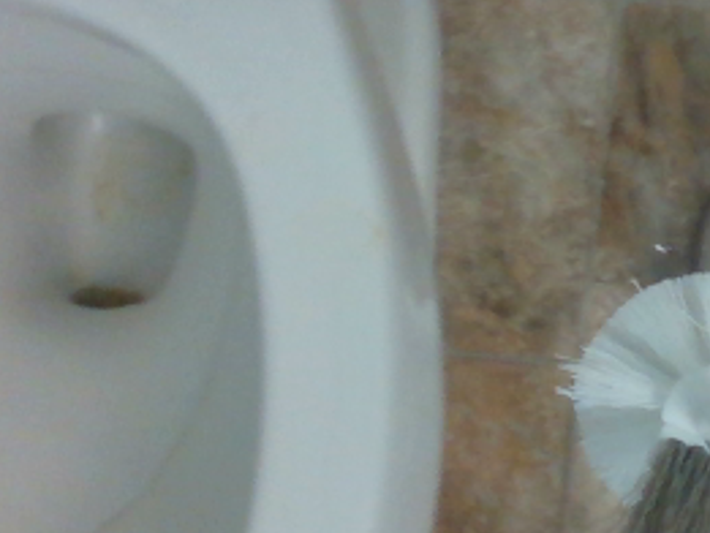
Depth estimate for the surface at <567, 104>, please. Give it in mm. 866 millimeters
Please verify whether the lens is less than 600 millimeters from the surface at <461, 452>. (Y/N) N
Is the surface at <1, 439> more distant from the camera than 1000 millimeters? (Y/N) N
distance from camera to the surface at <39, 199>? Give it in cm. 78.5 centimeters
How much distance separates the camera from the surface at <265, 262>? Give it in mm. 517 millimeters
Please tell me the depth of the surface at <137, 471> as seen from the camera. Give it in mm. 707 millimeters
